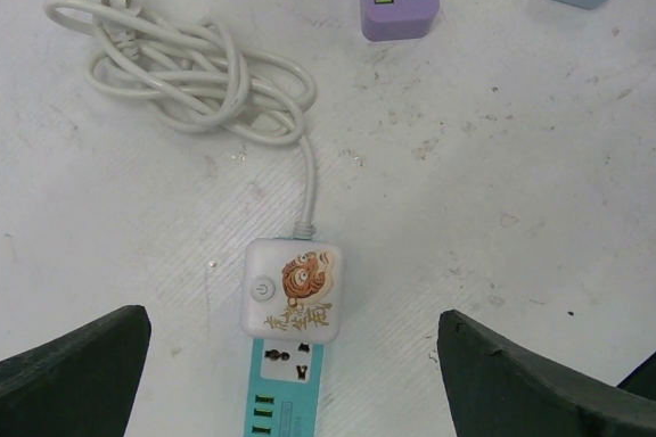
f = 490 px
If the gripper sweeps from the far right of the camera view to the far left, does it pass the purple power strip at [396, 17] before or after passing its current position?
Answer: Before
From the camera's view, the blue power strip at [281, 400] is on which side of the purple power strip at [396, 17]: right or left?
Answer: Left
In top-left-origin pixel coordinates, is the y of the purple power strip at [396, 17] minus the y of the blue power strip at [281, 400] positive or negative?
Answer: Negative
